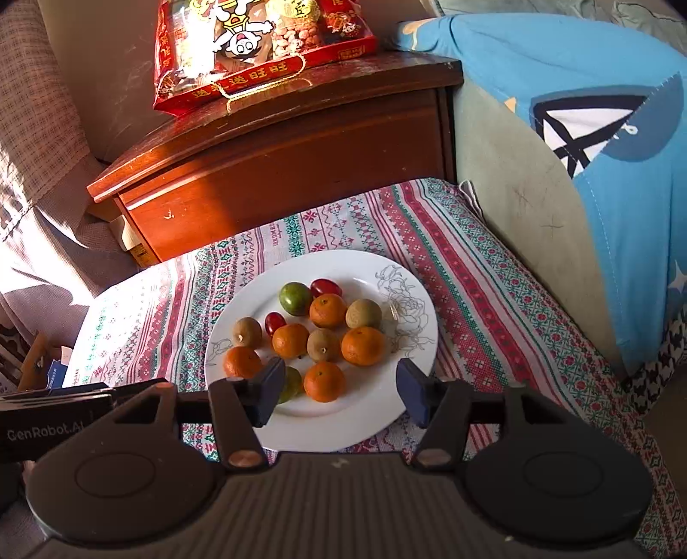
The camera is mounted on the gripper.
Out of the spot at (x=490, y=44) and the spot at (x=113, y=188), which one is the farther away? The spot at (x=113, y=188).
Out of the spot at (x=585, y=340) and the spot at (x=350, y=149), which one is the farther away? The spot at (x=350, y=149).
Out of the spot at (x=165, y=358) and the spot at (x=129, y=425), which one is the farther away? The spot at (x=165, y=358).
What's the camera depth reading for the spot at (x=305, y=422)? About 21.8 centimetres.
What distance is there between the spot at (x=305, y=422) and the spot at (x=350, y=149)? About 30.0 centimetres.
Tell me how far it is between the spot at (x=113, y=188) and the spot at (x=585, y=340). About 53.2 centimetres.
